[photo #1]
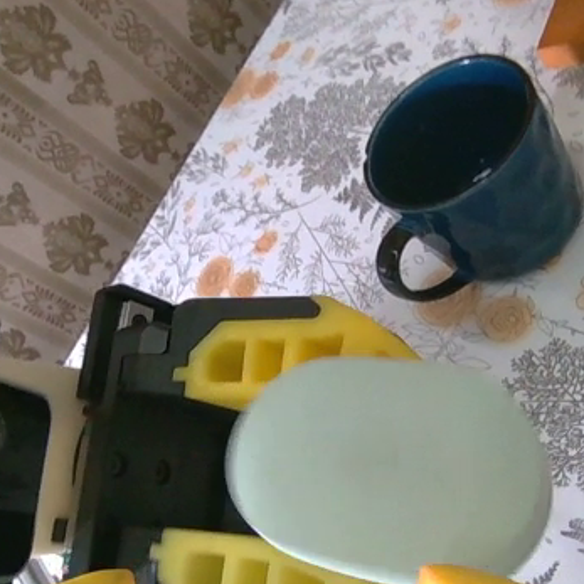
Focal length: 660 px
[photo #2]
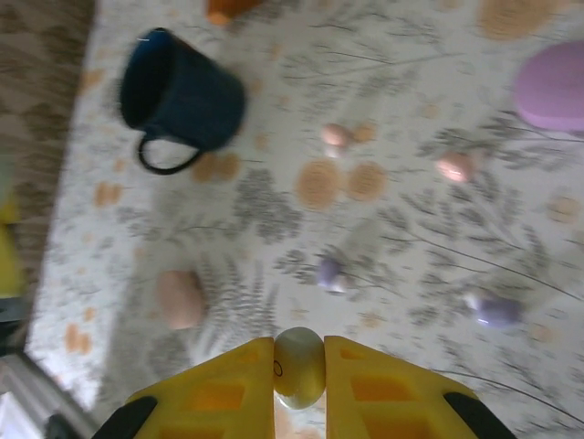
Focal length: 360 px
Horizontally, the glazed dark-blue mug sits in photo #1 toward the right.
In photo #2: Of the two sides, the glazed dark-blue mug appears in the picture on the left.
